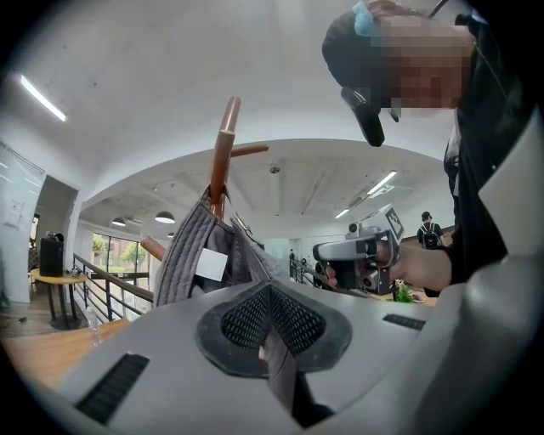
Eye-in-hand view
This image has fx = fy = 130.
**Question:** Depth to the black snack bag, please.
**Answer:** I don't see any black snack bag in this image.

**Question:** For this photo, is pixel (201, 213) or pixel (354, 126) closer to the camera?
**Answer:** Pixel (201, 213) is nearer the lens.

